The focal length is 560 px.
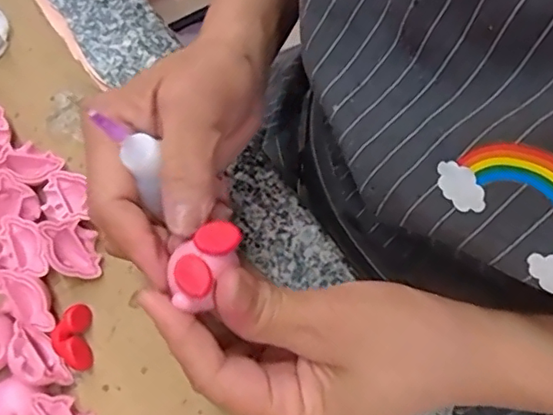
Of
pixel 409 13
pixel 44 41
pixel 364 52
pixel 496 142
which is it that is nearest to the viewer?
pixel 496 142

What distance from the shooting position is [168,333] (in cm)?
20.7

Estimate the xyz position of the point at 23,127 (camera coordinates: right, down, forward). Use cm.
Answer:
(-15.6, -4.9, 33.8)

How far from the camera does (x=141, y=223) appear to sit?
0.733ft

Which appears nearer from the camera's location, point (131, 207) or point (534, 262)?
point (534, 262)

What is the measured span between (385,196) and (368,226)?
0.099m

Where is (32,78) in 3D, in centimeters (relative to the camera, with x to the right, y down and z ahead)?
(-15.8, -8.3, 35.5)

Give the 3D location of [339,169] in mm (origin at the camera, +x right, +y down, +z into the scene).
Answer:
(41, -25, 372)

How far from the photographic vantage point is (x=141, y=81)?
0.784 feet

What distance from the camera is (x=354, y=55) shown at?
0.251 m

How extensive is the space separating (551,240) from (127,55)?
0.279 metres

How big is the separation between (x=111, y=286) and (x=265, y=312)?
115 millimetres

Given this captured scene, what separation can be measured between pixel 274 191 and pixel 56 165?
12.7 cm

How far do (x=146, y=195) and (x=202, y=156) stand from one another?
0.112 ft

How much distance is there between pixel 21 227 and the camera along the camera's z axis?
293mm

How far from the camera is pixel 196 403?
0.869ft

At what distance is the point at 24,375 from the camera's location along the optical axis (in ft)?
0.828

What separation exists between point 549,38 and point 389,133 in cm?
7.3

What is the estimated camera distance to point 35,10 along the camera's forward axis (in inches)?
15.06

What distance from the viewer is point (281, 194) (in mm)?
312

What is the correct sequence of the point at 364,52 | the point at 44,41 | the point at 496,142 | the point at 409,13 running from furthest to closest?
the point at 44,41 > the point at 364,52 > the point at 409,13 > the point at 496,142

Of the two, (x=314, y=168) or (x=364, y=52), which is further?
(x=314, y=168)
